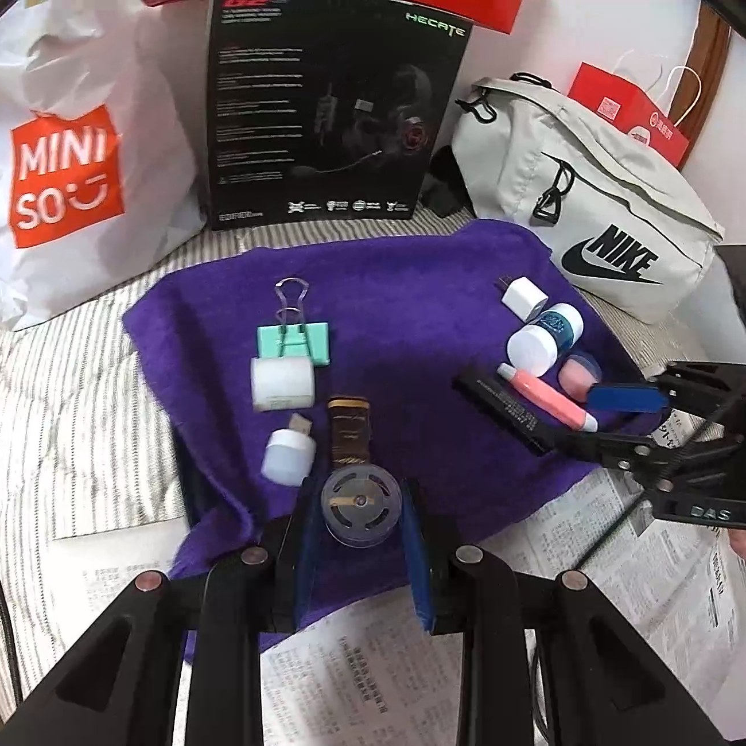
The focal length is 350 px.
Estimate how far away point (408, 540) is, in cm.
9.5
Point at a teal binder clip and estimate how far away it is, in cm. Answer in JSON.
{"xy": [294, 341], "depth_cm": 20.3}
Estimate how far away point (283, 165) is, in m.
0.25
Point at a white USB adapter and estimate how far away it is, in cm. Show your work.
Pixel: (287, 453)
Edges: (267, 443), (314, 455)
Span in pixels = √((314 − 267)² + (455 − 443)²) = 49 px
Physical span ≈ 2.3 cm
Distance = focal length × physical span / span in pixels = 350 × 2.3 / 49 = 16.4 cm
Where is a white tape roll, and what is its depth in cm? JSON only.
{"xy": [283, 383], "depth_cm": 17.6}
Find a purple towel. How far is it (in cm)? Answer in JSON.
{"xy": [399, 286], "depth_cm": 26.4}
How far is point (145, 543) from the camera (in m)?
0.14
